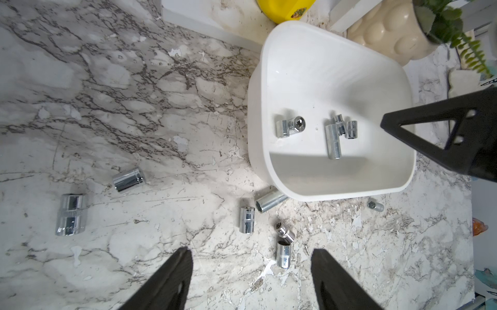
**Which side edge of the image, left or right, would the cream plant pot at (x=390, y=29) reach first if pushed sideways along the shortest route out?**
Right.

**Measured horizontally, which side edge of the photo is a longer distance from the cream plant pot at (x=390, y=29): right or left?**
Left.

**From the camera's view, which side of the gripper is the small socket at (x=283, y=254) on, left or right?**
Right.

